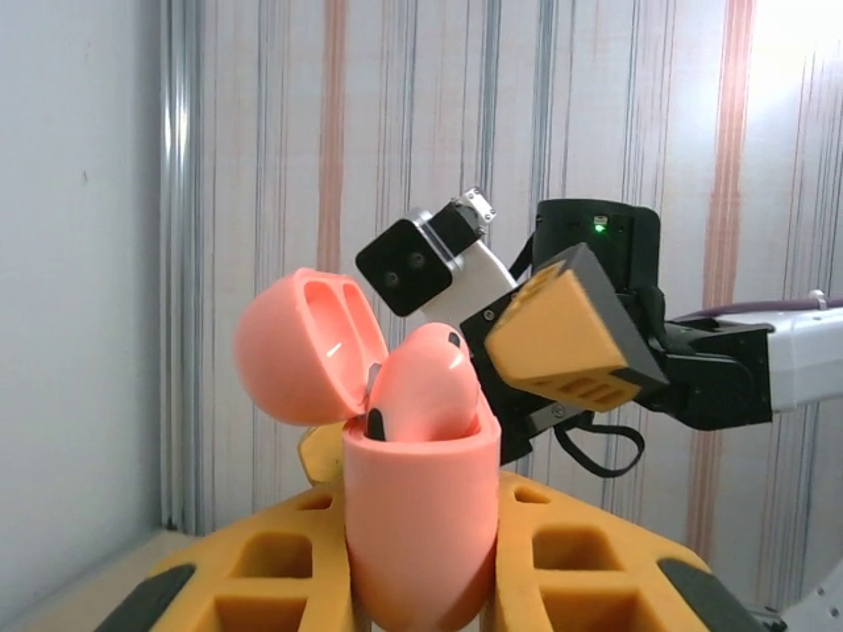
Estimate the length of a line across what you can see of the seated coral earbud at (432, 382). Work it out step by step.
Real size ≈ 1.4 cm
Edges: (374, 379), (478, 385)
Size in the image = √((478 - 374)² + (385 - 379)²) = 104 px
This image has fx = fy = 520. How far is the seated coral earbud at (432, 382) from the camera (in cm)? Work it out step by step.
Distance = focal length · real size / size in the image = 520 · 1.4 / 104 = 7.0 cm
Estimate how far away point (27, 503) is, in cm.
66.2
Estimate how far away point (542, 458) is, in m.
0.704
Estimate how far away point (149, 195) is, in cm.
82.8
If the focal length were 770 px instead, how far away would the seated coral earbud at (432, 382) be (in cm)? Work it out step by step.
Distance = focal length · real size / size in the image = 770 · 1.4 / 104 = 10.4 cm
